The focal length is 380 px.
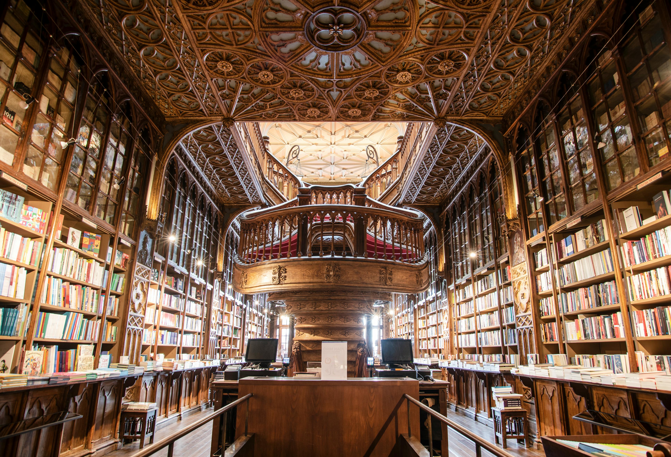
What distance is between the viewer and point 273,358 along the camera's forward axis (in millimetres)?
5594

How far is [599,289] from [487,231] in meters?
3.38

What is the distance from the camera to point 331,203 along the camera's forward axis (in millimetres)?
6445

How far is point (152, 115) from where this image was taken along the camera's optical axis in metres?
5.96

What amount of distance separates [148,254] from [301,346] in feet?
9.42

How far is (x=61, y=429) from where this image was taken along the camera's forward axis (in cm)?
375

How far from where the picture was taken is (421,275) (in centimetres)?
580

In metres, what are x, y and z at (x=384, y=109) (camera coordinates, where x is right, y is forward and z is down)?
(0.82, 6.22, -1.98)

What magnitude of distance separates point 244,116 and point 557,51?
461 cm

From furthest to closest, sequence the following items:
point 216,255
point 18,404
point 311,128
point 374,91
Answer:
point 311,128 → point 216,255 → point 374,91 → point 18,404

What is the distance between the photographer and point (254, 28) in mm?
4469

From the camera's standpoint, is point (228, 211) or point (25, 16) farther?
point (228, 211)

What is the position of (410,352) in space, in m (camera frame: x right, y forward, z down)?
(1.13, 5.70, 1.89)

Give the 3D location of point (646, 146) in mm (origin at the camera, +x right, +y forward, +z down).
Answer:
(2757, 3330, -725)

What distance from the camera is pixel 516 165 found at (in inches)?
227

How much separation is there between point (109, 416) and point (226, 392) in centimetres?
161

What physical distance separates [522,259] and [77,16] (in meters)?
6.36

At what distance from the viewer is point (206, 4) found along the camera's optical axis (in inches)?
164

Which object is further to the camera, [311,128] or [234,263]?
[311,128]

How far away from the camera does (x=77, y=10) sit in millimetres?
3994

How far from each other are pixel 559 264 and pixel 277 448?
12.9 ft

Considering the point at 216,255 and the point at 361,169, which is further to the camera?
the point at 361,169

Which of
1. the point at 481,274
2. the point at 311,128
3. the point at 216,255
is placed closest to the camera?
the point at 481,274
